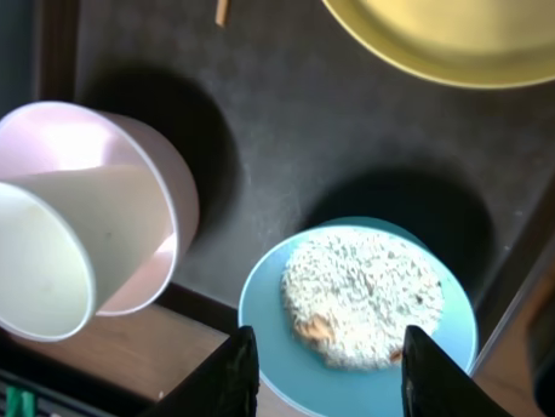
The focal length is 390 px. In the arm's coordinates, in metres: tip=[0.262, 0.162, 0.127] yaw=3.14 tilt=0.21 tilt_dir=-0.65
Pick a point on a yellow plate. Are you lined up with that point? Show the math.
Yellow plate: at (467, 43)
Going straight down, the gripper lands at: (364, 218)
Error right in the picture ≈ 0.045 m
Error up in the picture ≈ 0.085 m
Picture right, in the arm's axes = (cos(yaw), sin(yaw)) = (cos(3.14), sin(3.14)) = (-1.000, 0.002)
Picture up, in the arm's axes = (-sin(yaw), cos(yaw)) = (-0.002, -1.000)
Move = error right × picture right + error up × picture up = 0.045 × (-1.000, 0.002) + 0.085 × (-0.002, -1.000) = (-0.045, -0.085) m
Goal = tip + move = (0.262, 0.162) + (-0.045, -0.085) = (0.217, 0.077) m
Length of the move = √((-0.045)² + (-0.085)²) = 0.096 m
Lined up (within 0.02 m)? 0.096 ≥ 0.02, so no
